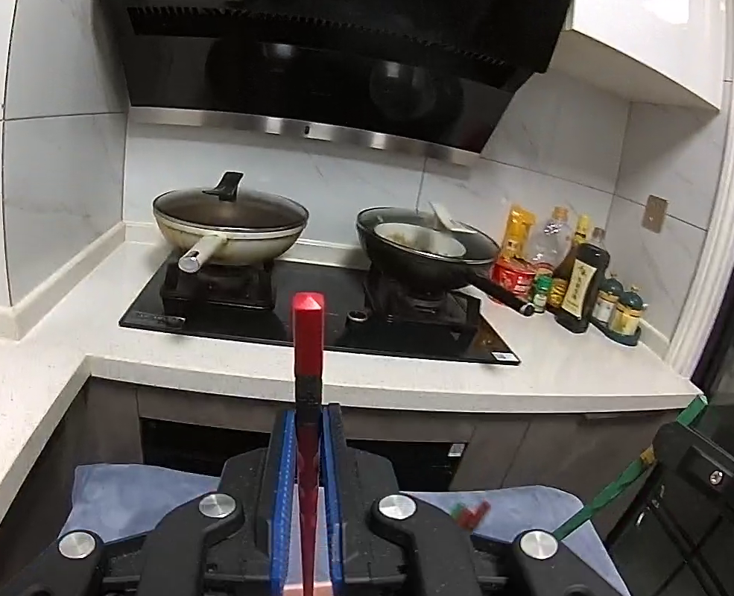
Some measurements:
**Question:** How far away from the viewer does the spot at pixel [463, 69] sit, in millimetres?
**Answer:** Estimated at 910 mm.

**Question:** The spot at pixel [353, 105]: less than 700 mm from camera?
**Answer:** no

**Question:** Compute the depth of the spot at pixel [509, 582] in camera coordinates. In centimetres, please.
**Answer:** Looks like 6.4 cm.

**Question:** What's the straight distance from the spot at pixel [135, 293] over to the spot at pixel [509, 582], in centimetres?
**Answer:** ~91.1 cm

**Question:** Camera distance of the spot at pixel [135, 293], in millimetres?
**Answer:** 832 mm or so.

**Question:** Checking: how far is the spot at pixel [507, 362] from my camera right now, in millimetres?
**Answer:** Maybe 865 mm.

